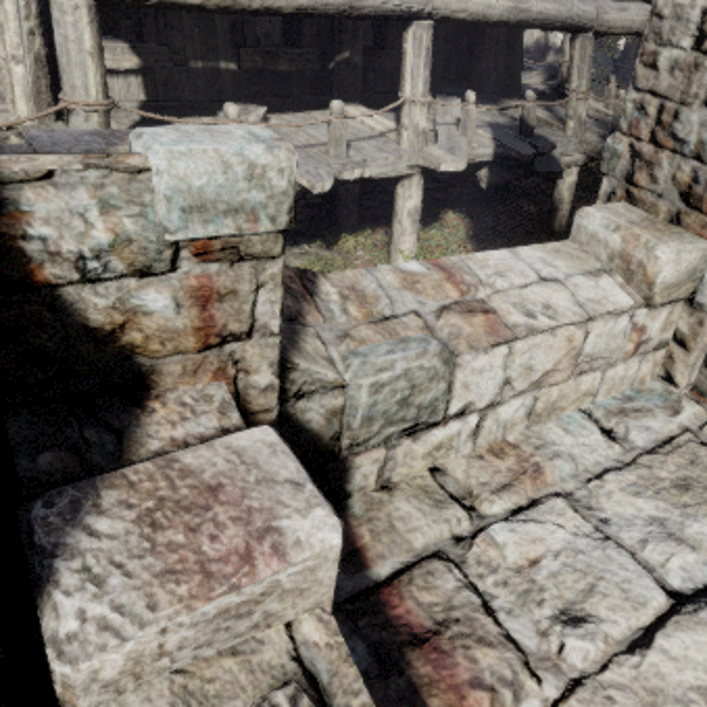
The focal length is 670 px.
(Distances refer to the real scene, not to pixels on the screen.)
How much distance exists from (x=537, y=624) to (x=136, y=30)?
30.8 ft

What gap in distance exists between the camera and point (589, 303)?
4253 mm

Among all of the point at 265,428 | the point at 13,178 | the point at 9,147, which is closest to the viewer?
the point at 13,178

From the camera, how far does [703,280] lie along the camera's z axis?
4.52 m

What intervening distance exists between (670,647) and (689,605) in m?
0.31

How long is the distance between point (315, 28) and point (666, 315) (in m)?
8.27

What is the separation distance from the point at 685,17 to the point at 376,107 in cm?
839

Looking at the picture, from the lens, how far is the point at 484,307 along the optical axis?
399 cm

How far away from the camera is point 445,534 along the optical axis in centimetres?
363

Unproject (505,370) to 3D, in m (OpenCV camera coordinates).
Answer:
(0.94, 0.10, 3.98)

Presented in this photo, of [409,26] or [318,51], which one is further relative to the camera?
[318,51]

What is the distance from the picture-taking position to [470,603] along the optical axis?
10.7 ft

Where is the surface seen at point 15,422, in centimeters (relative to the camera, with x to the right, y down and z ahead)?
(-103, 21, 224)

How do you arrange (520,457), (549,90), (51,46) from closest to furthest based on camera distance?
(520,457) < (51,46) < (549,90)

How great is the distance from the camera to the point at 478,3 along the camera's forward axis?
9707mm

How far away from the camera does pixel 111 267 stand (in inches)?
85.6

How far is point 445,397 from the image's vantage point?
12.1ft

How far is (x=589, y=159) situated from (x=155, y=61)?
315 inches

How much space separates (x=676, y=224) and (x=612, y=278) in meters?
0.72

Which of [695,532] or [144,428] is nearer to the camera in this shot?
[144,428]

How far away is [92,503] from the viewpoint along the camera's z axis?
204cm

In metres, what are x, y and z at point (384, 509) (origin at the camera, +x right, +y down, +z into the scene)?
(0.20, 0.87, 3.77)

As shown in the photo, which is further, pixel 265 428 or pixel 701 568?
pixel 701 568
